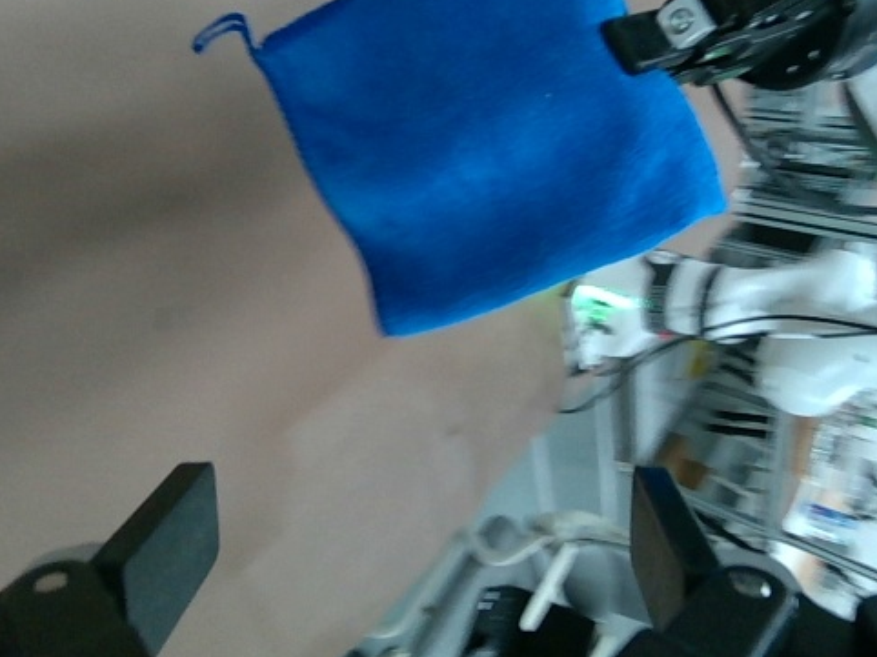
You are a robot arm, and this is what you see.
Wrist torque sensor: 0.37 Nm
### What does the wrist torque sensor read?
0.37 Nm

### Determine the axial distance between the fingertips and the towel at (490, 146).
18 centimeters

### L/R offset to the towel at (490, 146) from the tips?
2 centimeters right

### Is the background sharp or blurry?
Somewhat blurry

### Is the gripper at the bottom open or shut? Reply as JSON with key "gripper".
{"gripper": "open"}

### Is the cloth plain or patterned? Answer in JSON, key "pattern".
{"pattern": "plain"}

